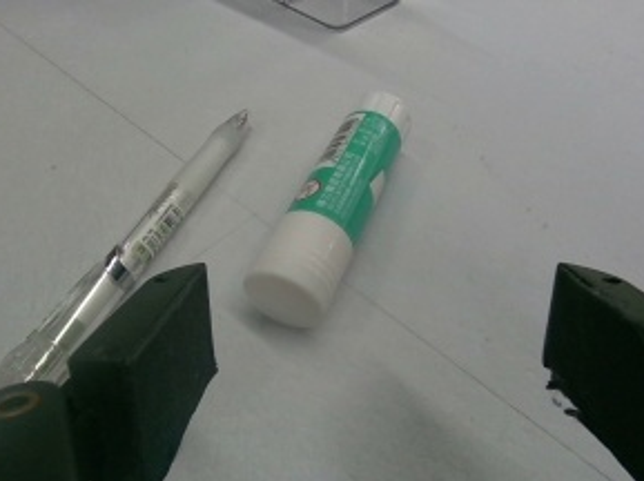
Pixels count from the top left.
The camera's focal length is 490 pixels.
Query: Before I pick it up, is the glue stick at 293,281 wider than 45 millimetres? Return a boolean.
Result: false
